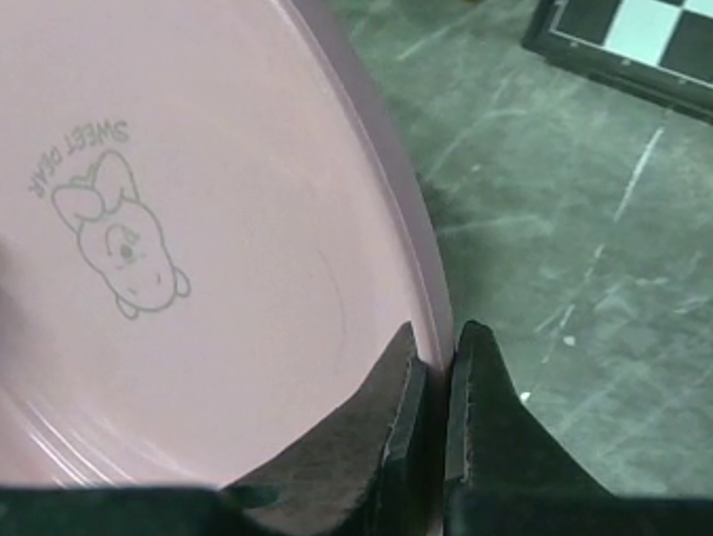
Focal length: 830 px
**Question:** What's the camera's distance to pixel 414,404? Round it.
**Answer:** Looks like 10 cm.

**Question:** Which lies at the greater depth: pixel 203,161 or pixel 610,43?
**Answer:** Pixel 610,43, it's more distant.

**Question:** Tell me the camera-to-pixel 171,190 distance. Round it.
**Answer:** 18 cm, roughly.

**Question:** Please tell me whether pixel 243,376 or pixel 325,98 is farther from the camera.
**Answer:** Pixel 243,376 is further.

